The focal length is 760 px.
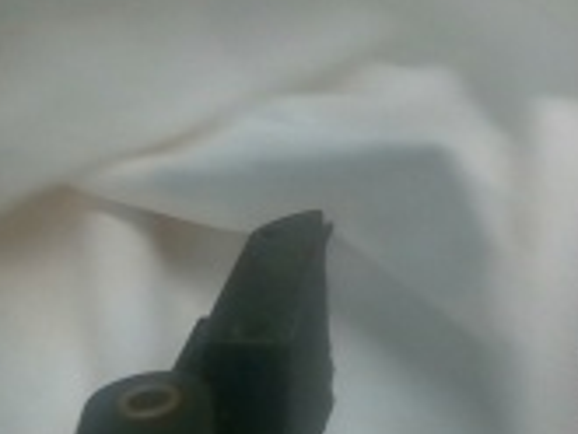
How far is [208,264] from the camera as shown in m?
0.239

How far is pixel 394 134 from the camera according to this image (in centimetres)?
21.4

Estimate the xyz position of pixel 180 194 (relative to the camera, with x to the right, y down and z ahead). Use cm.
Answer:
(-3.1, -0.7, 23.2)

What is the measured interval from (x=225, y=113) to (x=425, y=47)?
63 mm

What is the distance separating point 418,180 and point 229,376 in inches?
5.64

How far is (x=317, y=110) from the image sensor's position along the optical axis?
228mm

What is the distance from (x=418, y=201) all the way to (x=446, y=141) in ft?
0.061

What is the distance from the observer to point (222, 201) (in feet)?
0.752

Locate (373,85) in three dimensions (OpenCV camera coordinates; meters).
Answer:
(0.026, -0.039, 0.228)

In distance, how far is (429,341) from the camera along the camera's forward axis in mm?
212

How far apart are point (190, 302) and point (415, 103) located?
9.0 centimetres

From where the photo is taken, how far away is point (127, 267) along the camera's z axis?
0.240m

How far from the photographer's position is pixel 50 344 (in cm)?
23.7

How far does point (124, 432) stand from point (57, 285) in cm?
19.1

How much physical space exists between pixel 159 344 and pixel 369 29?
0.111 m

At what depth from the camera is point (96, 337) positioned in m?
0.234

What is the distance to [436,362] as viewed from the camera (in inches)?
8.22

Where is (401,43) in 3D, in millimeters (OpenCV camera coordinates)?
(34, -52, 226)
